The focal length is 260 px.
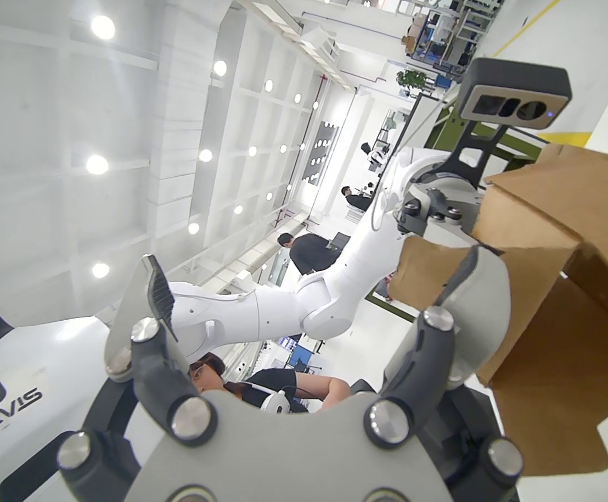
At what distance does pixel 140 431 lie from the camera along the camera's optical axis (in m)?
0.273

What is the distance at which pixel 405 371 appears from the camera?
68 mm

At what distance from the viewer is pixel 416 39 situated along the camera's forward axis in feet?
9.955

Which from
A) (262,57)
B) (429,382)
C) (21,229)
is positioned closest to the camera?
(429,382)

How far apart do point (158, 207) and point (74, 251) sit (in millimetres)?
1220

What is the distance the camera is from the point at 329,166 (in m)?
5.656

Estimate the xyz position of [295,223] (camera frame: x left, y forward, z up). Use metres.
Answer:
(0.220, 6.105, 0.662)

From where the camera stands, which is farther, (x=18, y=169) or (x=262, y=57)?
(x=262, y=57)

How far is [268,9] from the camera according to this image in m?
3.332

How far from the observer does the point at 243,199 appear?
5332 mm

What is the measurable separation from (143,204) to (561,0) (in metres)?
4.962

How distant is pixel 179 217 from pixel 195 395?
4.769 m

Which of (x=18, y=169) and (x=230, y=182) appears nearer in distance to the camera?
(x=18, y=169)

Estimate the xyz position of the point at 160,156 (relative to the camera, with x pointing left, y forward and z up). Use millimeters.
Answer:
(2061, 3625, 1347)

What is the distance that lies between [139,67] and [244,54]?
5.131 ft

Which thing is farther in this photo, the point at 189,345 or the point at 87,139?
the point at 87,139

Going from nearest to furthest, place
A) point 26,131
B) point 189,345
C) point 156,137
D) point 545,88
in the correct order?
point 545,88
point 189,345
point 26,131
point 156,137

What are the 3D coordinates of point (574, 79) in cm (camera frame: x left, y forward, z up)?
(-135.1, 112.4, 84.4)

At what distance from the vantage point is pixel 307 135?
19.148ft

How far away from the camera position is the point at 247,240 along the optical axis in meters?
5.949

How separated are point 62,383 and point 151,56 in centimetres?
424.2

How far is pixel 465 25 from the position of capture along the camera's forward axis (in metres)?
2.732

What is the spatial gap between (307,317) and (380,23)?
430.6cm
